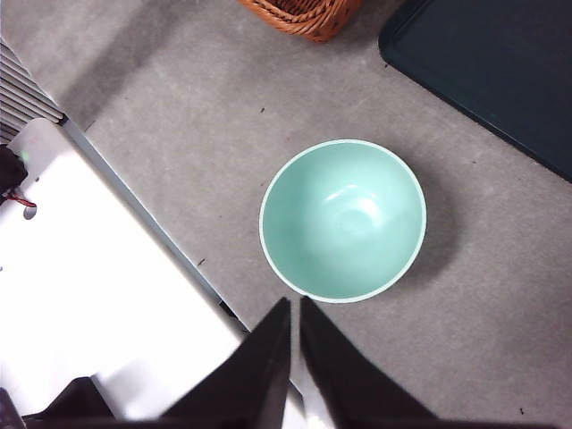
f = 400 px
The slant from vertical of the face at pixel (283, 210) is 29°.
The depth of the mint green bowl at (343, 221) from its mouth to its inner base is 0.048 m.
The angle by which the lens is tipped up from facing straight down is 24°.
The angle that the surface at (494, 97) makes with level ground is 2°.
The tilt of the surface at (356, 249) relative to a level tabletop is 14°.
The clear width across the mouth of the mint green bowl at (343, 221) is 0.114 m.
